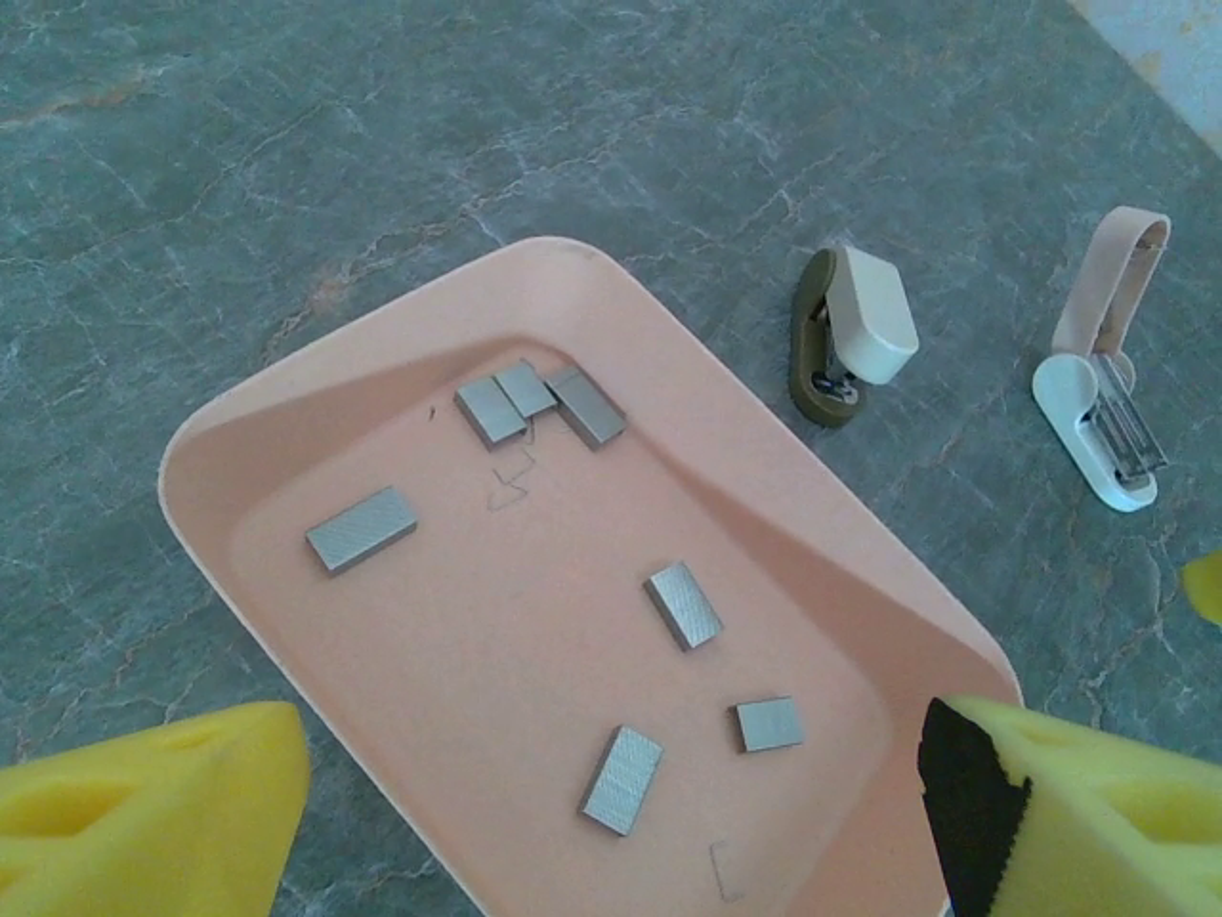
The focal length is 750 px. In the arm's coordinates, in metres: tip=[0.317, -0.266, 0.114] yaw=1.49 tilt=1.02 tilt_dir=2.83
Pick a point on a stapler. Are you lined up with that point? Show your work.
Stapler: pixel (854, 333)
Where the gripper would land, going straight down: (473, 813)
Offset right in the image: about 0.103 m
Offset up in the image: about 0.139 m
Image right, in the arm's axes = (cos(yaw), sin(yaw)) = (cos(1.49), sin(1.49)) = (0.081, 0.997)
Image up, in the arm's axes = (-sin(yaw), cos(yaw)) = (-0.997, 0.081)
Move = offset right * image right + offset up * image up = 0.103 * (0.081, 0.997) + 0.139 * (-0.997, 0.081) = (-0.130, 0.114) m
New position = tip + move = (0.317, -0.266) + (-0.130, 0.114) = (0.187, -0.152) m
Length of the move = sqrt((-0.130)^2 + 0.114^2) = 0.173 m
Lined up (within 0.02 m)? 0.173 >= 0.02, so no
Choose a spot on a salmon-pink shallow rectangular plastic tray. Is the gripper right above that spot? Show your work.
Salmon-pink shallow rectangular plastic tray: pixel (478, 658)
Where the gripper would land, going straight down: (473, 813)
Offset right in the image: about -0.002 m
Offset up in the image: about 0.036 m
Image right, in the arm's axes = (cos(yaw), sin(yaw)) = (cos(1.49), sin(1.49)) = (0.081, 0.997)
Image up, in the arm's axes = (-sin(yaw), cos(yaw)) = (-0.997, 0.081)
Move = offset right * image right + offset up * image up = -0.002 * (0.081, 0.997) + 0.036 * (-0.997, 0.081) = (-0.036, 0.001) m
New position = tip + move = (0.317, -0.266) + (-0.036, 0.001) = (0.281, -0.265) m
Length of the move = sqrt((-0.036)^2 + 0.001^2) = 0.036 m
Lined up (within 0.02 m)? 0.036 >= 0.02, so no
